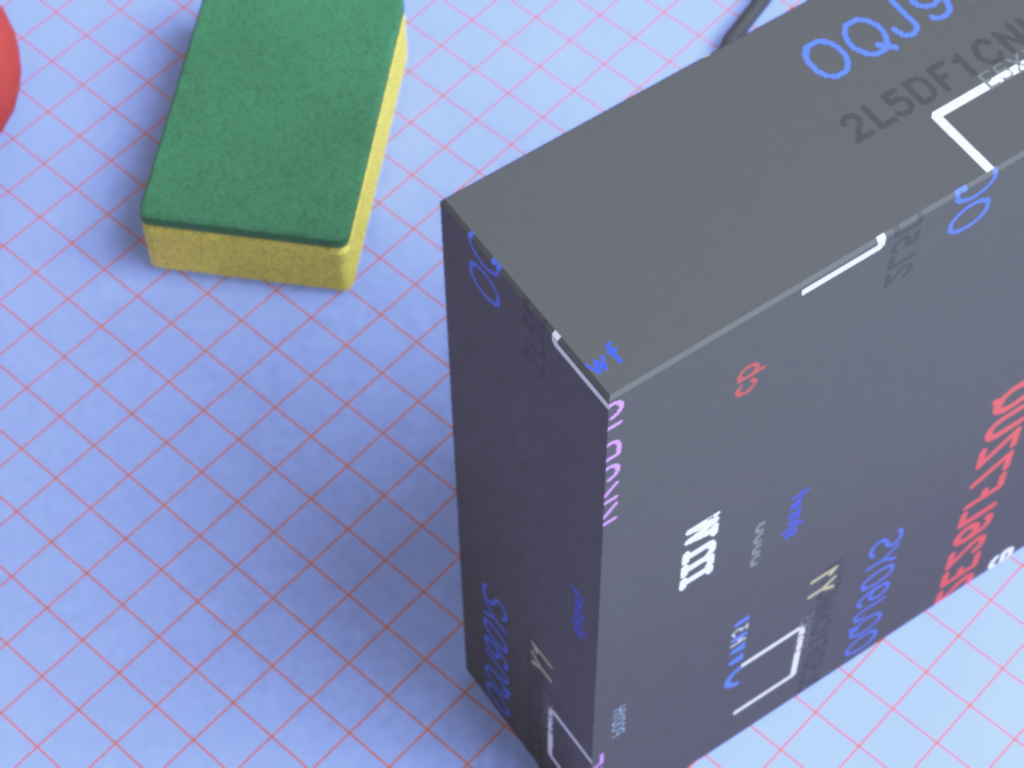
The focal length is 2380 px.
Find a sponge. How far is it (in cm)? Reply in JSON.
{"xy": [276, 140], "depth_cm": 73.0}
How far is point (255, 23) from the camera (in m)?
0.76
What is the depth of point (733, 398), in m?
0.49
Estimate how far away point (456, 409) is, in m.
0.55
